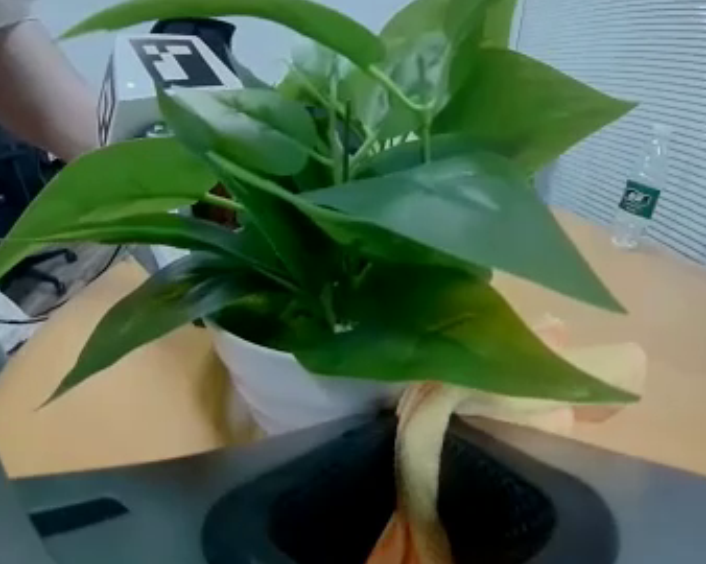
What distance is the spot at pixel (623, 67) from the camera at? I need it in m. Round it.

0.61 m

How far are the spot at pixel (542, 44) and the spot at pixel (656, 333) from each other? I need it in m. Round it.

1.30 m

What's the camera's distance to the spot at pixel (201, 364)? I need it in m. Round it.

0.21 m

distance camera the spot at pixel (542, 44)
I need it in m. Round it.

0.92 m

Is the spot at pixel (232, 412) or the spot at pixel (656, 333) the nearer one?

the spot at pixel (232, 412)

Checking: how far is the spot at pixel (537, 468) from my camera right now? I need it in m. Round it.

0.06 m

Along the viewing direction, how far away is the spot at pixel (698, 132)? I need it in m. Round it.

0.44 m

